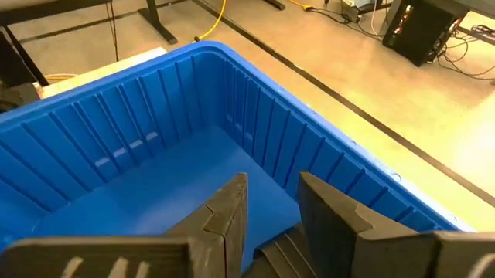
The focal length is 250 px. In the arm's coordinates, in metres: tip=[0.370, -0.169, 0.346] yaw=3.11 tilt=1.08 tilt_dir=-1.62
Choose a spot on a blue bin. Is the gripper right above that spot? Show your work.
Blue bin: pixel (122, 150)
Going straight down, the gripper lands: below the image
Gap right in the image ≈ -0.237 m
Gap up in the image ≈ 0.227 m
Image right, in the arm's axes = (cos(yaw), sin(yaw)) = (cos(3.11), sin(3.11)) = (-1.000, 0.032)
Image up, in the arm's axes = (-sin(yaw), cos(yaw)) = (-0.032, -1.000)
Move = gap right × image right + gap up × image up = -0.237 × (-1.000, 0.032) + 0.227 × (-0.032, -1.000) = (0.230, -0.235) m
New position = tip + move = (0.370, -0.169) + (0.230, -0.235) = (0.600, -0.404) m
Length of the move = √(0.230² + (-0.235)²) = 0.329 m
Lined up (within 0.02 m)? 0.329 ≥ 0.02, so no
